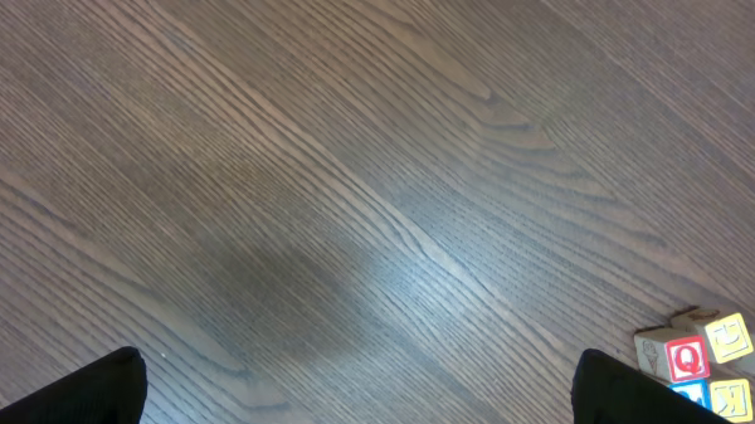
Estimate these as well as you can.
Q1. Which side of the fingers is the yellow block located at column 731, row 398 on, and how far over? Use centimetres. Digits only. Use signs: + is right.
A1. 27.5

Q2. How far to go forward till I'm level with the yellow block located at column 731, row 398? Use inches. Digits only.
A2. 5.5

